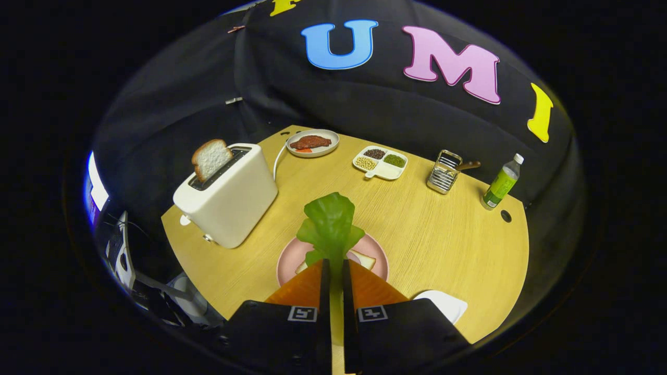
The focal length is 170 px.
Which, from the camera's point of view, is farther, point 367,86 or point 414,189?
point 367,86

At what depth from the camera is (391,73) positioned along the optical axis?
0.407m

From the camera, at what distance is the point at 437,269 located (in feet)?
0.891

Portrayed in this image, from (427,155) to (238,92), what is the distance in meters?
1.026

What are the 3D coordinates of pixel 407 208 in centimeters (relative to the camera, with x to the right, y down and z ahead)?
(16.8, 3.9, 39.1)

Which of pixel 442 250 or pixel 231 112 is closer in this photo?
pixel 442 250

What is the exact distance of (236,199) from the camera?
28.2 cm

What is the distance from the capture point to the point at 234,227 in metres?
0.288

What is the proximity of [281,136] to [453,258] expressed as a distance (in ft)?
2.633

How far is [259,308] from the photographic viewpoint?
2.41 inches

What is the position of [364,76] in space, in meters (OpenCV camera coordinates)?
(0.094, -0.482, 0.461)

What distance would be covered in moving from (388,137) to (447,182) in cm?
32.8

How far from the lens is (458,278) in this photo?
0.246m

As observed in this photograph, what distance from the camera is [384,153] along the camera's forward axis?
20.88 inches

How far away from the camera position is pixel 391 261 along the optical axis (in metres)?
0.298

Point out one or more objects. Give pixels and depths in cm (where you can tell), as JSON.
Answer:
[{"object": "green bottle", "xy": [501, 183]}, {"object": "white toaster", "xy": [229, 195], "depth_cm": 26.2}, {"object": "leafy greens", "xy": [330, 223]}, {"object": "metal rack", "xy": [444, 172], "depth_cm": 39.6}, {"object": "wooden table", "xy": [443, 234], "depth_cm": 32.9}, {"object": "pink plate", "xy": [289, 258], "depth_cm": 28.0}]

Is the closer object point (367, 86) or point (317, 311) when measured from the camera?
point (317, 311)

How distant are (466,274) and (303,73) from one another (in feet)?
3.094
